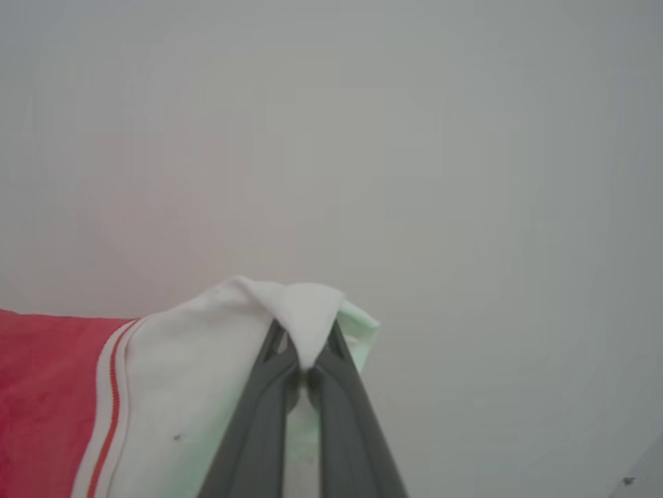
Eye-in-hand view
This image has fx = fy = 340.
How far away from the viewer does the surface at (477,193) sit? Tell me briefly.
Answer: Looking through the camera, the surface at (477,193) is about 30.7 cm away.
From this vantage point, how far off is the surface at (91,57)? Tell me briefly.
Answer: The range from the camera to the surface at (91,57) is 27.9 cm.
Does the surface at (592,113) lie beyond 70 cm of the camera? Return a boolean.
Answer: false
